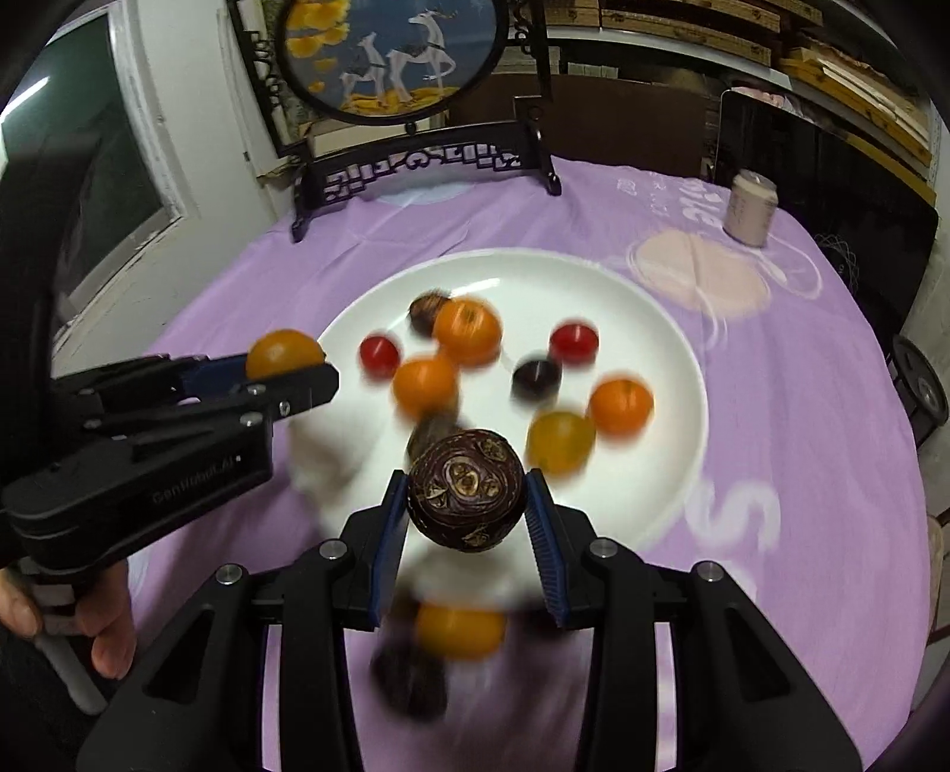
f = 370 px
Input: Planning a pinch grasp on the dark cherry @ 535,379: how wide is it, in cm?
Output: 2.9 cm
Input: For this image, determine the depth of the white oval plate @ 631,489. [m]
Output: 0.177 m
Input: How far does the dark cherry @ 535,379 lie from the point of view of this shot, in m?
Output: 0.210 m
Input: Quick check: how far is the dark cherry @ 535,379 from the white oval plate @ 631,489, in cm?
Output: 8.3 cm
